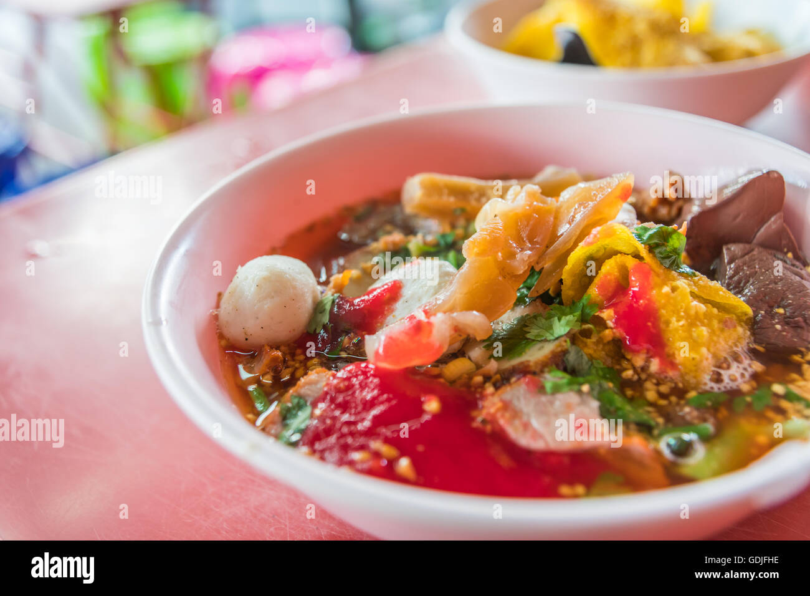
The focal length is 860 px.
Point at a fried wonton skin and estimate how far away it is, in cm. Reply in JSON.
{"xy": [657, 306], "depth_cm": 21.7}
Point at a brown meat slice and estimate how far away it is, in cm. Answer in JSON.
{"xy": [539, 416], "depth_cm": 20.3}
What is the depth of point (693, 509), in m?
0.16
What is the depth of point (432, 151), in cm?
30.7
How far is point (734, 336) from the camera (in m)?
0.22
